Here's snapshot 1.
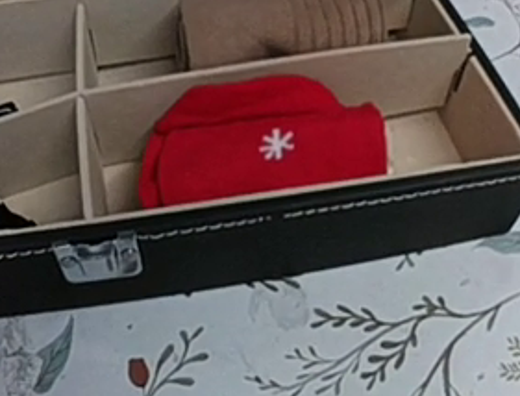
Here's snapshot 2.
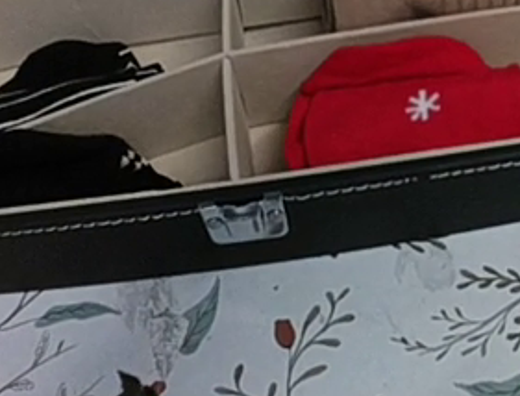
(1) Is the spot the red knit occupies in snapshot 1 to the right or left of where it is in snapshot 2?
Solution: left
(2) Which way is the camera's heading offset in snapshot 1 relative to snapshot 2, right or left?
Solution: right
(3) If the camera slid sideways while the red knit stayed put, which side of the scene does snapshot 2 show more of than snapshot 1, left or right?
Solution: left
